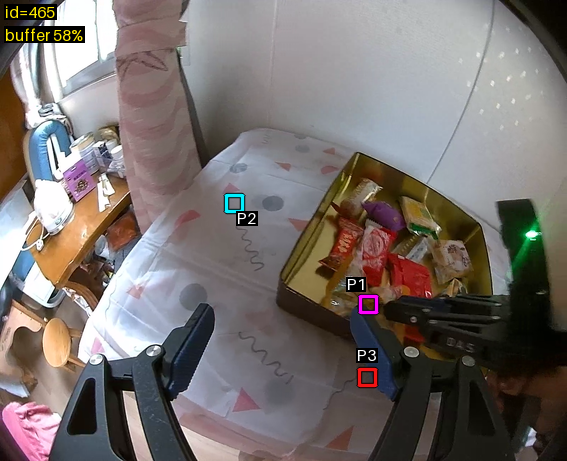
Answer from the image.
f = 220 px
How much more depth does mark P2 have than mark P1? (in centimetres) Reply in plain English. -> With mark P1 set to zero depth, mark P2 sits at 10.9 cm.
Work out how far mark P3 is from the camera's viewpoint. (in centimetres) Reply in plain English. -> Mark P3 sits 18.3 cm from the camera.
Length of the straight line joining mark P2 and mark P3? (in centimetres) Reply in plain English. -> The estimated distance from mark P3 to mark P2 is 28.2 cm.
